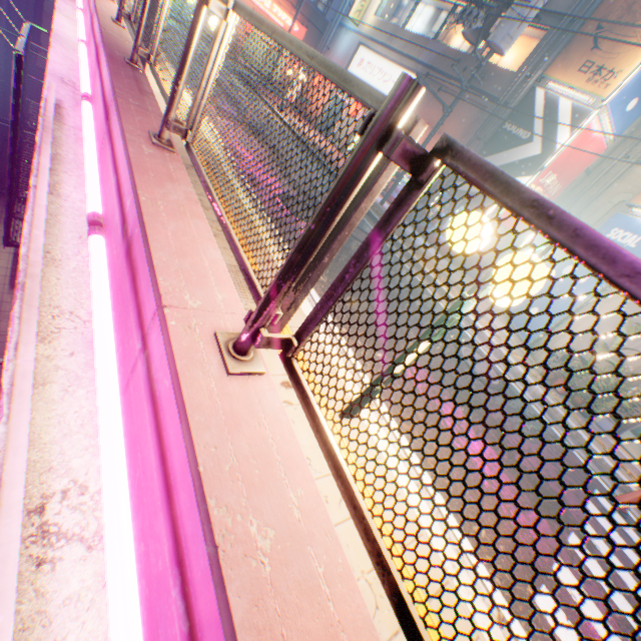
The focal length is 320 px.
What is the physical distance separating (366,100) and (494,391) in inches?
265

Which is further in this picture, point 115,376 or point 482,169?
point 115,376

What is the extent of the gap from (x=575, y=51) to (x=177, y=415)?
17105mm

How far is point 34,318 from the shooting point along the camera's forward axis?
1.77 meters

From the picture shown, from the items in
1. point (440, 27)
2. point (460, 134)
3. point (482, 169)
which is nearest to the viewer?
point (482, 169)

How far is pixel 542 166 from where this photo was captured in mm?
11852

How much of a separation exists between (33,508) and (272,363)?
6.67 ft

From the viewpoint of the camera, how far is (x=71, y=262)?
243 cm

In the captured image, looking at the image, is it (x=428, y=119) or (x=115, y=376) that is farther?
(x=428, y=119)

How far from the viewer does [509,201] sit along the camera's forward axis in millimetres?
901

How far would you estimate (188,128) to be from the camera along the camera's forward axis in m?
3.04

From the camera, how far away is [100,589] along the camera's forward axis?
4.37 ft

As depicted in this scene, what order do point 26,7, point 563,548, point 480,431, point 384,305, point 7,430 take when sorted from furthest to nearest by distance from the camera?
point 26,7 → point 384,305 → point 480,431 → point 563,548 → point 7,430

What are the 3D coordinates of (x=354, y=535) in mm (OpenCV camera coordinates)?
(251, 1605, 2395)

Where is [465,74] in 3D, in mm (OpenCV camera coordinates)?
(6562, -11148, 14531)

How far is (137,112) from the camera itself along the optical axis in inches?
126

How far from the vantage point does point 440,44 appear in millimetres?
15602

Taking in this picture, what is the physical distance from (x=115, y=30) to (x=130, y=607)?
761 centimetres

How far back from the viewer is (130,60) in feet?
14.1

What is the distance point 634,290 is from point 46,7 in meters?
47.5

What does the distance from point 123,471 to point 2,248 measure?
1220 centimetres

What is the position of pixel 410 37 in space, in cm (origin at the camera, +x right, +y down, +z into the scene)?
(474, -1497, 1695)
